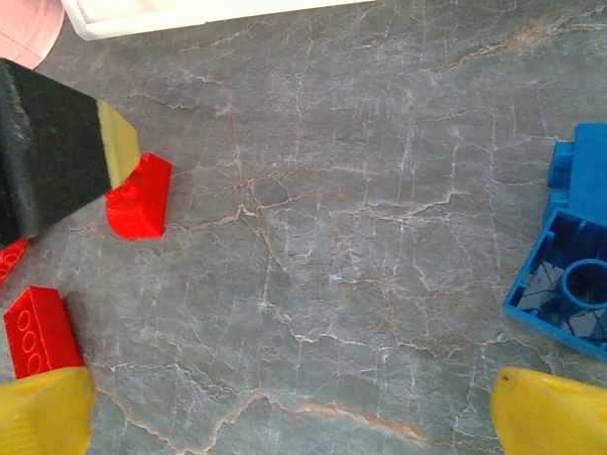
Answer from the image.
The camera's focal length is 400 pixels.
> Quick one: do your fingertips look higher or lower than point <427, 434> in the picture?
Higher
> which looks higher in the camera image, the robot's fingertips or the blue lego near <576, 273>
The blue lego near <576, 273>
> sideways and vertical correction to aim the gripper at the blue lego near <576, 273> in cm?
Right: 7.8 cm, up: 1.7 cm
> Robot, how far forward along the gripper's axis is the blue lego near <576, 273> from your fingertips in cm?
2.4 cm
